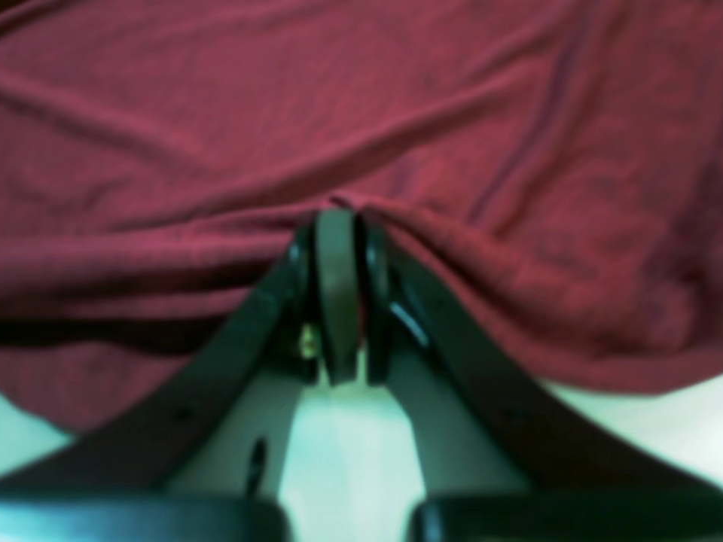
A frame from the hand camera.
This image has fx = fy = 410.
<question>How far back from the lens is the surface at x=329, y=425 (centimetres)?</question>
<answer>16.5 cm</answer>
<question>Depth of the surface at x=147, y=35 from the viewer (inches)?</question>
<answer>8.5 in</answer>
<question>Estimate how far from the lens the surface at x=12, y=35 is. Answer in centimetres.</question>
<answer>23.5 cm</answer>
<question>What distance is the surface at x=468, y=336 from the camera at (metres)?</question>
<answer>0.073 m</answer>
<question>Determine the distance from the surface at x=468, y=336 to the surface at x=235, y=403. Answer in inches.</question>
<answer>1.6 in</answer>
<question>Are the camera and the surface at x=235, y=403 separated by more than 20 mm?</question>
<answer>yes</answer>
